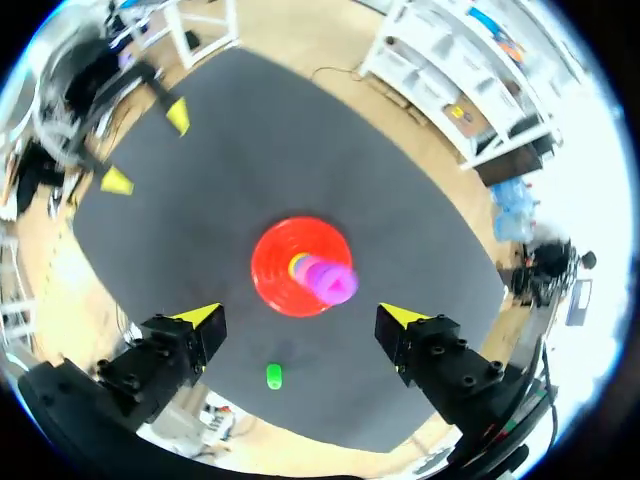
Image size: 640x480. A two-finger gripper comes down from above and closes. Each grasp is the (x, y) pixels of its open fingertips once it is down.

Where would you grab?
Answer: [[261, 374], [286, 375]]

